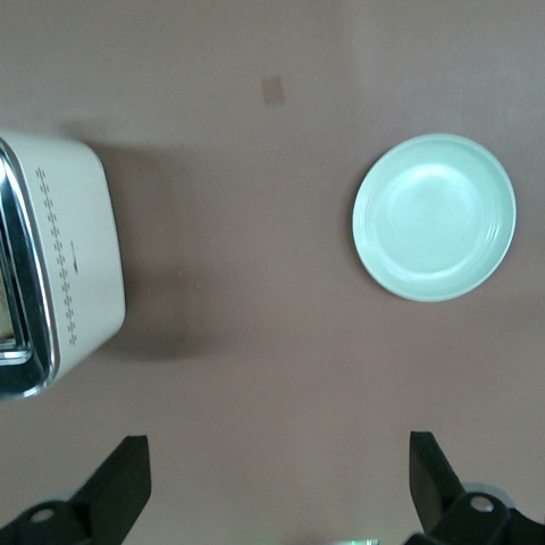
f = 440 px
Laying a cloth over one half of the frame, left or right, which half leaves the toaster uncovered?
Right
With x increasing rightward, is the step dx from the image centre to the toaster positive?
No
